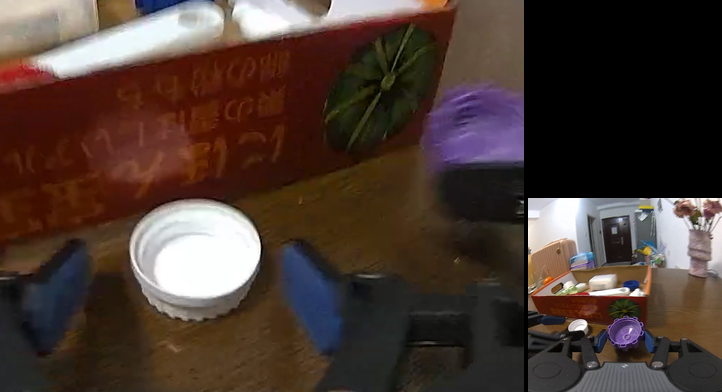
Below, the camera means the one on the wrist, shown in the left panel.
Could you tell me the width of the white screw cap near [195, 265]? A rough figure will do. Answer in a sentence.
That'd be about 40 millimeters.
How far from the camera would you say the white screw cap near [195, 265] is? A rough figure will do. Answer in a sentence.
The depth is 163 millimeters.
Between the translucent tub near [25, 17] and the purple cap near [496, 125], what's closest to the camera? Answer in a sentence.
Pretty sure it's the purple cap.
For this image, determine the depth of the red cardboard box near [47, 171]. A rough figure will do. Tell me briefly.
161 millimeters or so.
